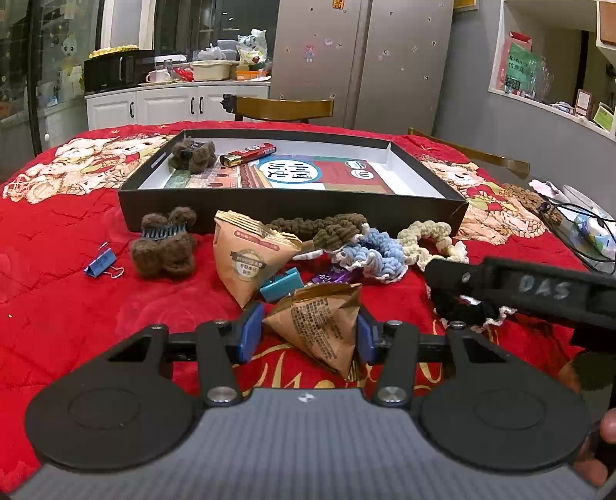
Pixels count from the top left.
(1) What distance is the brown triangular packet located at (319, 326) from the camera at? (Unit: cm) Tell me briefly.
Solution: Somewhere near 13 cm.
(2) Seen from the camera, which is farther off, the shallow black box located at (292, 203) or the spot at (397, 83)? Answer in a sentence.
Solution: My answer is the spot at (397, 83).
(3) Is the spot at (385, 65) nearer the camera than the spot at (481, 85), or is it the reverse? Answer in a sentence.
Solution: The spot at (481, 85) is closer to the camera.
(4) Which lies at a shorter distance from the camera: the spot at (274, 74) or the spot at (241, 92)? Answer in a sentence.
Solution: The spot at (274, 74) is closer.
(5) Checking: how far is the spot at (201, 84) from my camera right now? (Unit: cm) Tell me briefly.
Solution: Close to 153 cm.
